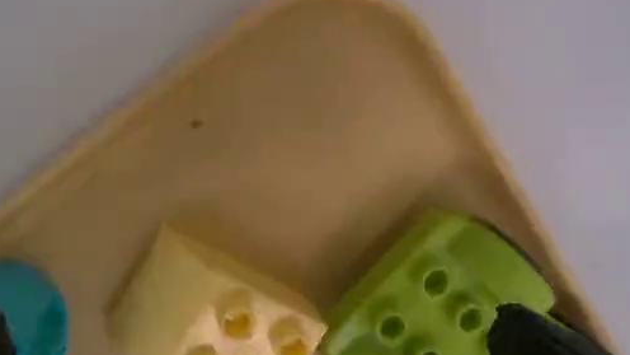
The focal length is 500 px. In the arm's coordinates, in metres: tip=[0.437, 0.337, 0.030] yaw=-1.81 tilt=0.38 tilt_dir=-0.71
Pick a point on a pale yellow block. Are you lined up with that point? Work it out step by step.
Pale yellow block: pixel (216, 327)
Spot straight below the gripper: (231, 277)
Error right in the picture ≈ -0.004 m
Error up in the picture ≈ -0.012 m
Picture right, in the arm's axes = (cos(yaw), sin(yaw)) = (cos(-1.81), sin(-1.81)) = (-0.237, -0.972)
Picture up, in the arm's axes = (-sin(yaw), cos(yaw)) = (0.972, -0.237)
Move = error right × picture right + error up × picture up = -0.004 × (-0.237, -0.972) + (-0.012) × (0.972, -0.237) = (-0.011, 0.007) m
Target = tip + move = (0.437, 0.337) + (-0.011, 0.007) = (0.426, 0.344) m
Length of the move = √((-0.011)² + 0.007²) = 0.013 m
Lined up (within 0.02 m)? 0.013 < 0.02, so yes
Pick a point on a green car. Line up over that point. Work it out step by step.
Green car: pixel (431, 321)
Spot straight below the gripper: (231, 277)
Error right in the picture ≈ 0.054 m
Error up in the picture ≈ -0.016 m
Picture right, in the arm's axes = (cos(yaw), sin(yaw)) = (cos(-1.81), sin(-1.81)) = (-0.237, -0.972)
Picture up, in the arm's axes = (-sin(yaw), cos(yaw)) = (0.972, -0.237)
Move = error right × picture right + error up × picture up = 0.054 × (-0.237, -0.972) + (-0.016) × (0.972, -0.237) = (-0.028, -0.049) m
Target = tip + move = (0.437, 0.337) + (-0.028, -0.049) = (0.409, 0.288) m
Length of the move = √((-0.028)² + (-0.049)²) = 0.056 m
Already lined up (within 0.02 m)? 0.056 ≥ 0.02, so no
